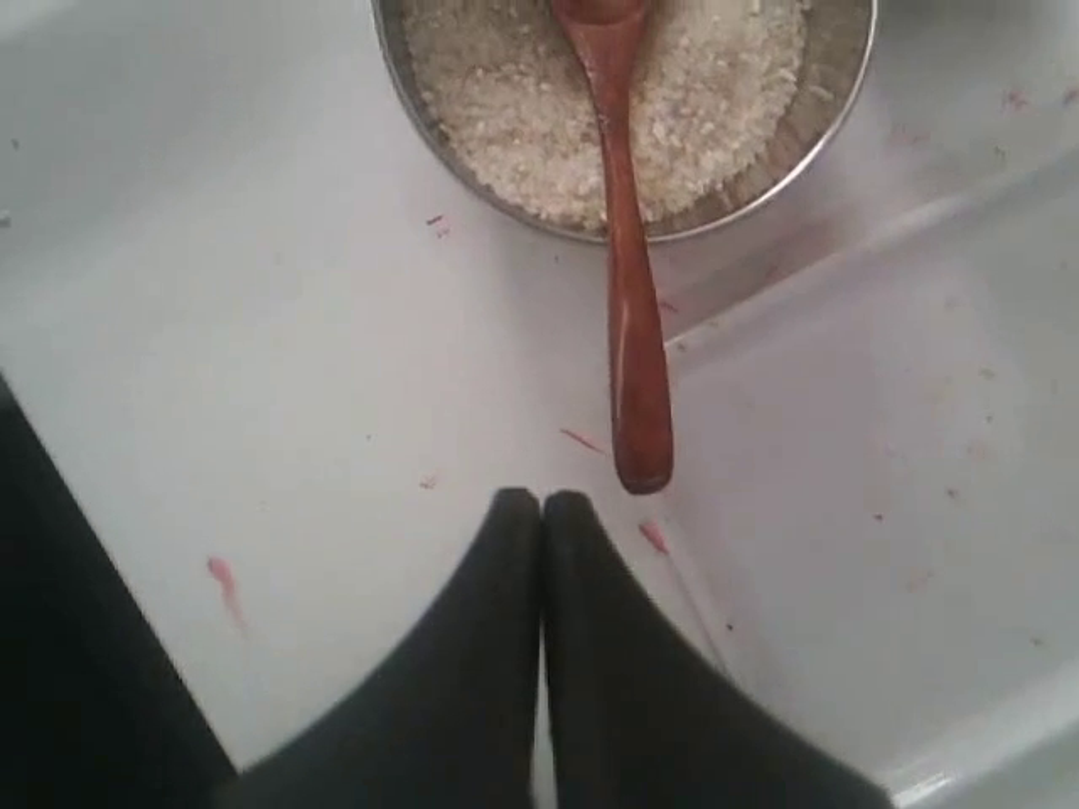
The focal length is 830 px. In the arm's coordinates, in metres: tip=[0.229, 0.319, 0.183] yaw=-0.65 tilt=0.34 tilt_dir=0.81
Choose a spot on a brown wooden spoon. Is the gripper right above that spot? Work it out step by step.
Brown wooden spoon: pixel (633, 304)
Going straight down, the gripper lands at: (506, 450)
Offset right in the image ≈ 0.029 m
Offset up in the image ≈ 0.047 m
Image right, in the arm's axes = (cos(yaw), sin(yaw)) = (cos(-0.65), sin(-0.65)) = (0.796, -0.605)
Image up, in the arm's axes = (-sin(yaw), cos(yaw)) = (0.605, 0.796)
Move = offset right × image right + offset up × image up = 0.029 × (0.796, -0.605) + 0.047 × (0.605, 0.796) = (0.052, 0.020) m
Goal = tip + move = (0.229, 0.319) + (0.052, 0.020) = (0.281, 0.339) m
Length of the move = √(0.052² + 0.020²) = 0.056 m
Lined up (within 0.02 m)? 0.056 ≥ 0.02, so no
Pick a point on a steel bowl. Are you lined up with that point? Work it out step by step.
Steel bowl: pixel (843, 101)
Going straight down, the gripper lands at: (506, 450)
Offset right in the image ≈ 0.089 m
Offset up in the image ≈ 0.106 m
Image right, in the arm's axes = (cos(yaw), sin(yaw)) = (cos(-0.65), sin(-0.65)) = (0.796, -0.605)
Image up, in the arm's axes = (-sin(yaw), cos(yaw)) = (0.605, 0.796)
Move = offset right × image right + offset up × image up = 0.089 × (0.796, -0.605) + 0.106 × (0.605, 0.796) = (0.135, 0.031) m
Goal = tip + move = (0.229, 0.319) + (0.135, 0.031) = (0.364, 0.350) m
Length of the move = √(0.135² + 0.031²) = 0.139 m
Lined up (within 0.02 m)? 0.139 ≥ 0.02, so no
